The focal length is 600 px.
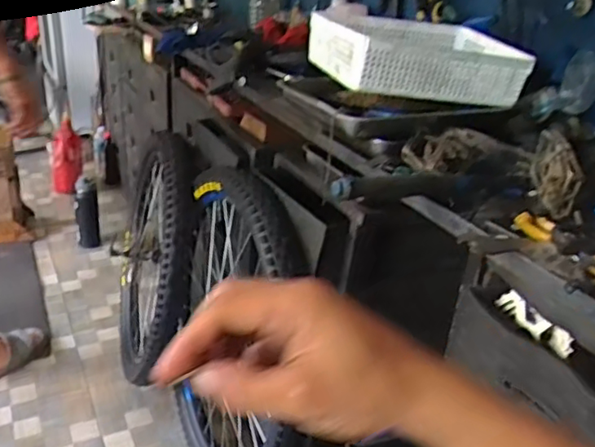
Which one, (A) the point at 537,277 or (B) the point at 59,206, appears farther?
(B) the point at 59,206

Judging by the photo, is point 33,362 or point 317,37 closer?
point 317,37

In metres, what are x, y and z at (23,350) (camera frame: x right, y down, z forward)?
(-0.792, 0.366, 1.718)

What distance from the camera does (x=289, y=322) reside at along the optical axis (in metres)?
0.308

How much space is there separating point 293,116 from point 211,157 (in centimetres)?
40.6

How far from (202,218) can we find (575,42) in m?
0.857

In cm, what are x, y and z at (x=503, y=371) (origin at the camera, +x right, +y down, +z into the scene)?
(24.3, 17.5, 71.1)

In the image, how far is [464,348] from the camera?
789 millimetres

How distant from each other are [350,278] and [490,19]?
0.559 m

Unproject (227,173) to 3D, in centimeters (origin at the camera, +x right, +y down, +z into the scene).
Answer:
(-14.9, -10.7, 127.8)

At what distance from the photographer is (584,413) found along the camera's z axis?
1.994ft

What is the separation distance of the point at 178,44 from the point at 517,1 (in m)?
0.967

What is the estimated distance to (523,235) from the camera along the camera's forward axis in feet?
2.536

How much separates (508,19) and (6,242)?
76.01 inches

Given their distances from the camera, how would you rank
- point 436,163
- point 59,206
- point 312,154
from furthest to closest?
point 59,206, point 312,154, point 436,163

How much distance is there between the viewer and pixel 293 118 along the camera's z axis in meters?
1.129

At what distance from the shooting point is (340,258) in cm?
112.3

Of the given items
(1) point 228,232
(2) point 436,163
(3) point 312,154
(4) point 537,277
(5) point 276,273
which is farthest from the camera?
(1) point 228,232

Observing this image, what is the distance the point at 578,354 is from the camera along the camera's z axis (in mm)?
660

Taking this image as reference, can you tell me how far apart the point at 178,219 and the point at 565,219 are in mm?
871

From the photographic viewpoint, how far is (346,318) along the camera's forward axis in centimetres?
31.2

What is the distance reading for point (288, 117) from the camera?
114.9cm

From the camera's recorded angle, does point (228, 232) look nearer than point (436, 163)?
No
